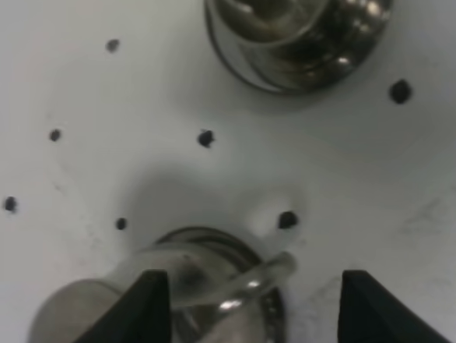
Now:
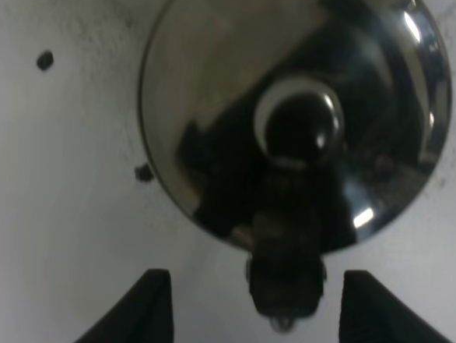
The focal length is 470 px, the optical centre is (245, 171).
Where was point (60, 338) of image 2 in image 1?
out of view
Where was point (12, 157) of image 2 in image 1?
out of view
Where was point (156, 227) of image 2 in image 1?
out of view
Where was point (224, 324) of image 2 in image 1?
out of view
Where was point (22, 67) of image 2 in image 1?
[30, 313]
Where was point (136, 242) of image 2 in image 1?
out of view
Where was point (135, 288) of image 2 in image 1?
on the gripper
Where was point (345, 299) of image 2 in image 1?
on the gripper
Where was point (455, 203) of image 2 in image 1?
out of view
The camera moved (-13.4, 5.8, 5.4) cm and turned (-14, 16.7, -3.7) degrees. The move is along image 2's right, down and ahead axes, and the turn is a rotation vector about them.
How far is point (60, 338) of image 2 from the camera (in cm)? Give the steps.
Match in image 1: out of view, so can't triangulate
Depth by eye ≈ 26.0 cm
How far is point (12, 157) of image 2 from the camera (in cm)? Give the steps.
Match in image 1: out of view, so can't triangulate
Depth by eye ≈ 23.8 cm
